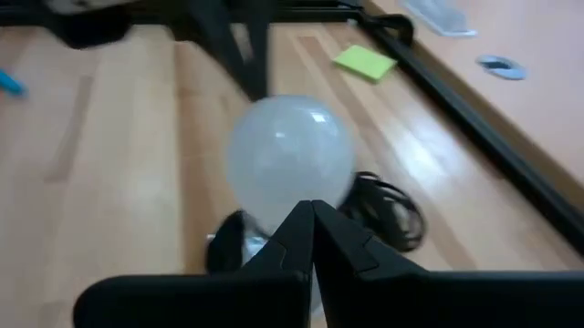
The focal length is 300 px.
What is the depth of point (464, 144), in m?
0.352
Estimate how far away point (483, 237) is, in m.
0.268
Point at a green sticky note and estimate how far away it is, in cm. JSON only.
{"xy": [368, 63], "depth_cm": 44.7}
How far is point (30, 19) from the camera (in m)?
0.416
